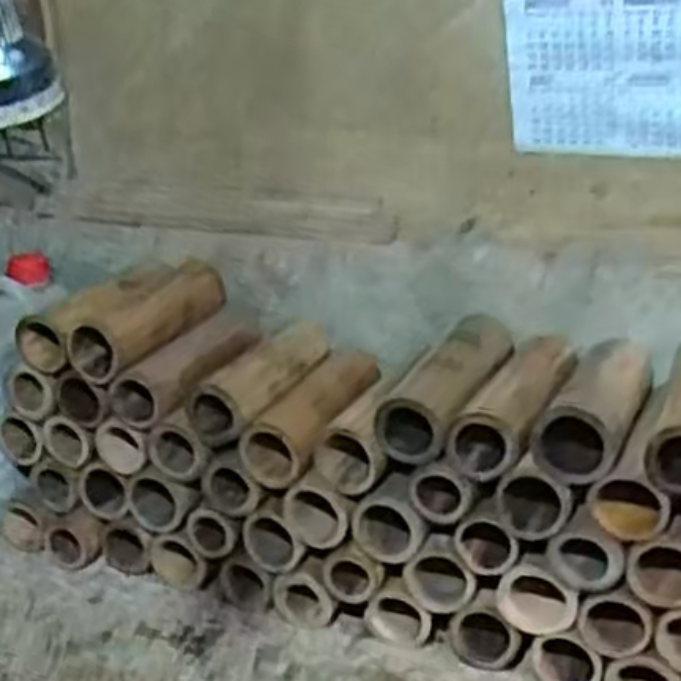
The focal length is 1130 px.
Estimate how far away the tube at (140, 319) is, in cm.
101.7
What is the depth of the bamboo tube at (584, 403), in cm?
84.5
